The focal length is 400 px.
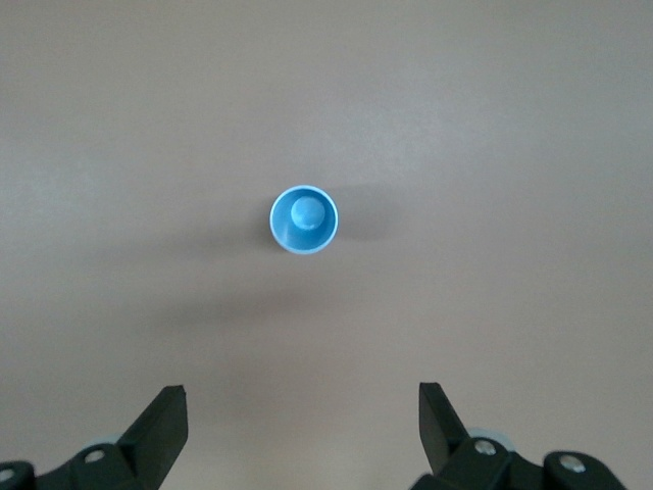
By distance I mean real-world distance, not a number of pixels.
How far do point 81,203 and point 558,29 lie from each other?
0.703 metres

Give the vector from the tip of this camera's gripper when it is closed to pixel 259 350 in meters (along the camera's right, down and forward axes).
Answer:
(-0.094, 0.098, 0.433)

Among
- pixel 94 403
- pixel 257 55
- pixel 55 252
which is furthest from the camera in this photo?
pixel 94 403

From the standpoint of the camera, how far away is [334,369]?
600 mm

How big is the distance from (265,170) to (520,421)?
21.40 inches

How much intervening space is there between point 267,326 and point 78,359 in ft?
0.987

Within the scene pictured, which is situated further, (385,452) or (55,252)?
(385,452)

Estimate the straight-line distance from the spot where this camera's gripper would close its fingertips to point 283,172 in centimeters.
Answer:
42.8

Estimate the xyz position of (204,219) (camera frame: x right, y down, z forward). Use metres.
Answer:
(-0.179, -0.038, 0.567)

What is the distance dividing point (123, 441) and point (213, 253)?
474 millimetres

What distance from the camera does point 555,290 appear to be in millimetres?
576

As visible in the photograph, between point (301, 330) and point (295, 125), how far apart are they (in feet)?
0.973

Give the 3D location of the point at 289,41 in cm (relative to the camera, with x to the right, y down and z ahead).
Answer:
(-5.3, -27.5, 52.7)

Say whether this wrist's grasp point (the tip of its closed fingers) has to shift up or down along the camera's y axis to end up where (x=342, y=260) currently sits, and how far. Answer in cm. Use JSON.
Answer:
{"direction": "up", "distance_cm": 3.9}

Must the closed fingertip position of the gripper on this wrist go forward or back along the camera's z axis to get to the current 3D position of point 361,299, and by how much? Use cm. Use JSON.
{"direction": "forward", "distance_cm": 41.8}

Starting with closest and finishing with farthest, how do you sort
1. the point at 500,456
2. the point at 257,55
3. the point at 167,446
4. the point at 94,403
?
the point at 500,456
the point at 167,446
the point at 257,55
the point at 94,403

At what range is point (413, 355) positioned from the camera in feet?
1.949

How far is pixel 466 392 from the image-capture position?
60.2 cm

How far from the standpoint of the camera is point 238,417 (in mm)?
614

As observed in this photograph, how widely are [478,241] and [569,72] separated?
25.6cm

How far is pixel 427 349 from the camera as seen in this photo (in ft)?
1.943

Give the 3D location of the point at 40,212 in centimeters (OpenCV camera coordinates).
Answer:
(-41.9, -4.9, 56.8)

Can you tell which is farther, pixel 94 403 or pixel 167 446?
pixel 94 403

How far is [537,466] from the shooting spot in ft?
0.339

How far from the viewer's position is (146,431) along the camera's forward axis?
117mm

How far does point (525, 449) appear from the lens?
2.023 feet
